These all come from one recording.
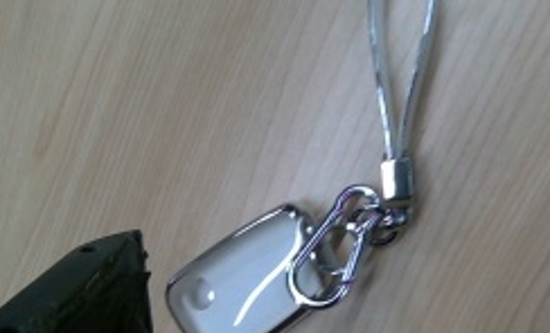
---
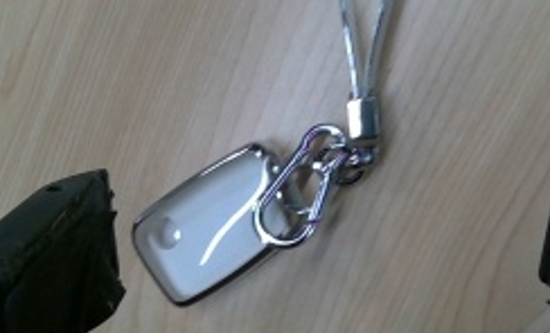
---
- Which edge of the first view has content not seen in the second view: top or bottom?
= top
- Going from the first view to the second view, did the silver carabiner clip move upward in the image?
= yes
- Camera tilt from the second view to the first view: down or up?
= up
